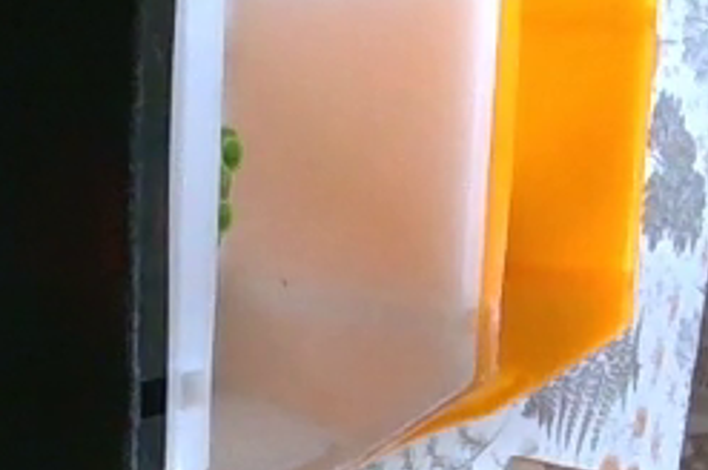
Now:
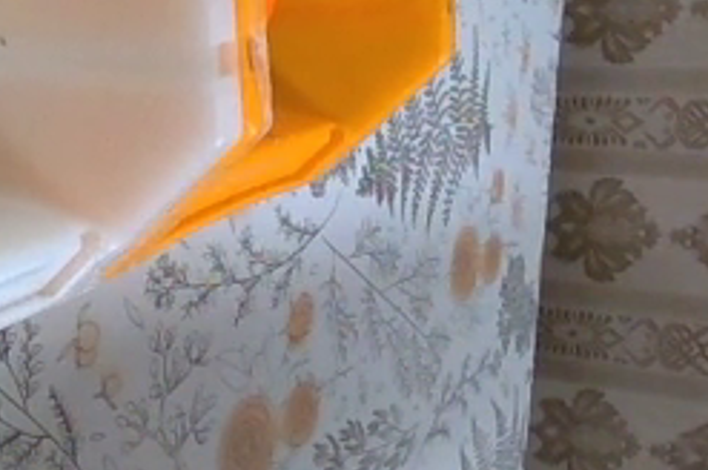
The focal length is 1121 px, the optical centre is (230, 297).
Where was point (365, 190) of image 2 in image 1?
[529, 413]
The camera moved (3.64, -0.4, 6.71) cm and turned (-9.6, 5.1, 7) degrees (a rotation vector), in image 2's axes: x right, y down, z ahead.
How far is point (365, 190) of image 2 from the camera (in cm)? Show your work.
Match in image 1: (529, 413)
Lens distortion: small
Corrected for the turn = (529, 413) rotated by (9.6, -5.1, -7) degrees = (424, 194)
Parallax in x = 424 - 365 = 59 px
Pixels from centre = 424 - 230 = 194 px
Depth = (focal length * move right - pixels from centre * move ahead) / parallax = (1121 * 3.64 - 194 * 6.71) / 59 = (4080.44 - 1301.74) / 59 = 2778.7 / 59 = 47.1 cm
